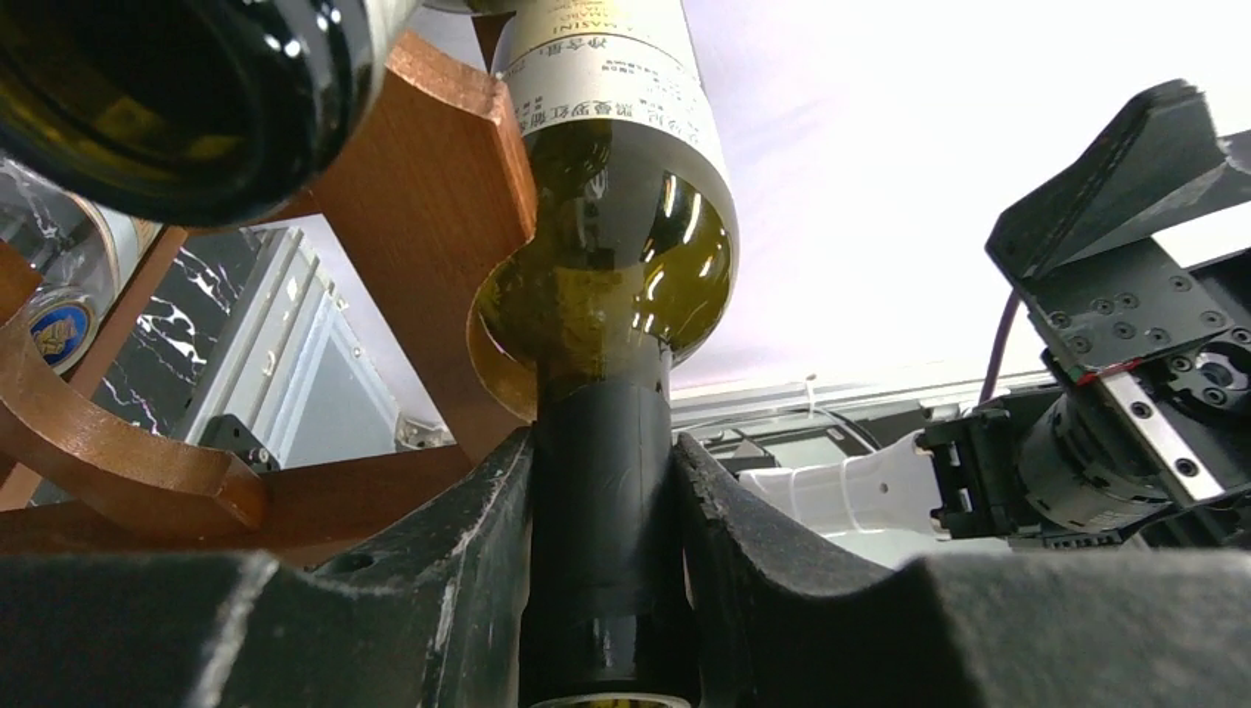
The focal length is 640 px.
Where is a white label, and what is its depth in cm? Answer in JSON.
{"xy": [584, 74], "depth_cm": 14.7}
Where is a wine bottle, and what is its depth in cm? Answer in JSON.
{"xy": [601, 303], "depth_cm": 13.5}
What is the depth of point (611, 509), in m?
0.112
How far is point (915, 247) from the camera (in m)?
0.603
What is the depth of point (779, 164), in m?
0.522
